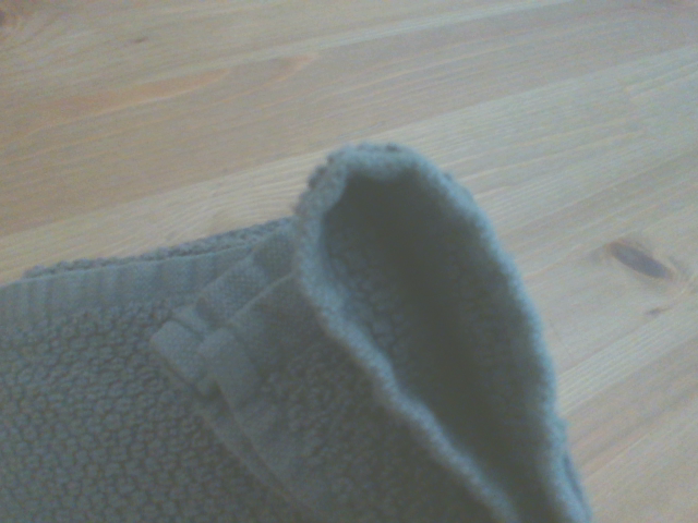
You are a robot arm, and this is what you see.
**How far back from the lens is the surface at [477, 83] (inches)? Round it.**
It's roughly 14 in from the lens.

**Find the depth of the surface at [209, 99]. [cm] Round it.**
Maybe 28 cm.

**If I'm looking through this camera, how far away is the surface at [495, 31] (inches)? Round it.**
It's about 14 in away.

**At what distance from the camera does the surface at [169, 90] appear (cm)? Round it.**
It's about 28 cm away.

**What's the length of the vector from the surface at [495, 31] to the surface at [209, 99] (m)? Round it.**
Roughly 0.17 m.

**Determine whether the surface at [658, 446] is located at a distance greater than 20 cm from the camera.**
Yes.

